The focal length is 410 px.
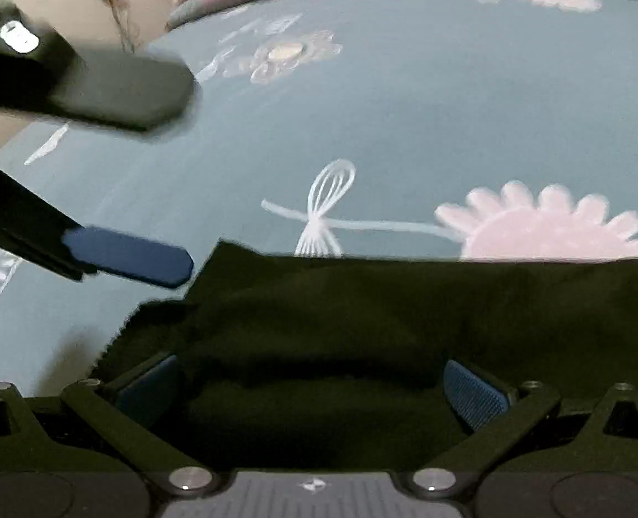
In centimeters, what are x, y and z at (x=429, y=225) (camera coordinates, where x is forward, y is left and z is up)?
(23.4, -6.4, 2.0)

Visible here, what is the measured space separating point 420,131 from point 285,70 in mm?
259

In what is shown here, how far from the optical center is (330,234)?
0.249 meters

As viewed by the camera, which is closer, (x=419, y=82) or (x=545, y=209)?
(x=545, y=209)

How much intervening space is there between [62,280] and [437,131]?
0.332 metres

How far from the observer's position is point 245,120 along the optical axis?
0.402m

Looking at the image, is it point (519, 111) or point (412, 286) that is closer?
point (412, 286)

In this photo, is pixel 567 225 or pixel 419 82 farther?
pixel 419 82

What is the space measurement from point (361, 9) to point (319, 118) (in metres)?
0.423

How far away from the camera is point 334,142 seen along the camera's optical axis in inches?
12.74

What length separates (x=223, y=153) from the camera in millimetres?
363

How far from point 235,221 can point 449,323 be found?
0.578 feet

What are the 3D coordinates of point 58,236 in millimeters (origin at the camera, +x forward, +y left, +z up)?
(147, 109, 10)

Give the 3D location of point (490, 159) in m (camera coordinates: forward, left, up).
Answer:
(0.262, -0.119, 0.069)

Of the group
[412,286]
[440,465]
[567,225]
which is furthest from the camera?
[567,225]

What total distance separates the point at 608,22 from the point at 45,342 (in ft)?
2.494

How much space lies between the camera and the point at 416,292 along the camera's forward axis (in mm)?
168

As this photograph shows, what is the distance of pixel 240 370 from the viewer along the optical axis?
16.2 cm

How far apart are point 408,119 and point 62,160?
0.511 metres

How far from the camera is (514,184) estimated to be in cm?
23.9

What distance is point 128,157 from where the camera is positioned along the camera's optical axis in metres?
0.434

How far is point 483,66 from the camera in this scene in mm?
365

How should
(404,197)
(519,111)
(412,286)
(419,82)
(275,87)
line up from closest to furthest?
(412,286)
(404,197)
(519,111)
(419,82)
(275,87)
